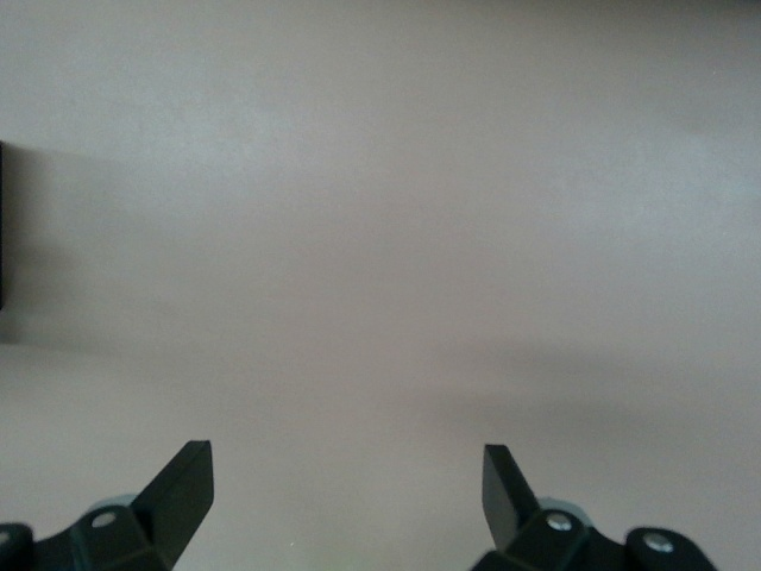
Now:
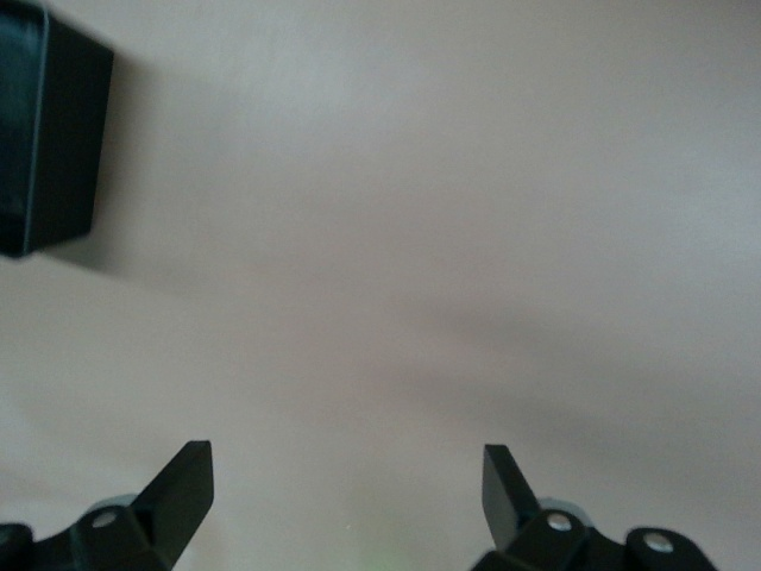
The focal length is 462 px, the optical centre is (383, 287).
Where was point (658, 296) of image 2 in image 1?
[514, 275]
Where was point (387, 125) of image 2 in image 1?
[252, 169]
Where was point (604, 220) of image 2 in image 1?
[453, 218]
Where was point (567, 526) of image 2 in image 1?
on the gripper
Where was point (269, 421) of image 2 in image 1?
hidden
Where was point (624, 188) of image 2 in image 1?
[463, 188]
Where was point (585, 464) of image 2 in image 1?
[490, 438]
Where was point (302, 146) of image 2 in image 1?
[183, 200]
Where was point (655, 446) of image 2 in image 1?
[547, 409]
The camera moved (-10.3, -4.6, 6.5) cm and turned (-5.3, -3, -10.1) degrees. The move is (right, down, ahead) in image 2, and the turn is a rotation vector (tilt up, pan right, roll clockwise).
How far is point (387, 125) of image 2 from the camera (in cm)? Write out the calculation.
Match in image 1: (252, 169)
Lens distortion: small
Without the rotation = (252, 169) rotated by (5.3, 3, 10.1) degrees = (301, 105)
Disparity in x = 301 - 387 = -86 px
Pixels from centre = 301 - 383 = -82 px
Depth = (focal length · move right - pixels from centre · move ahead) / disparity = (462 · (-10.3) - (-82) · 6.5) / (-86) = (-4758.6 - (-533)) / (-86) = -4225.6 / (-86) = 49.1 cm
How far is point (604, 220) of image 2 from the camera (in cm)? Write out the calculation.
Match in image 1: (453, 218)
Lens distortion: small
Without the rotation = (453, 218) rotated by (5.3, 3, 10.1) degrees = (494, 189)
Disparity in x = 494 - 604 = -110 px
Pixels from centre = 494 - 383 = 111 px
Depth = (focal length · move right - pixels from centre · move ahead) / disparity = (462 · (-10.3) - 111 · 6.5) / (-110) = (-4758.6 - 721.5) / (-110) = -5480.1 / (-110) = 49.8 cm
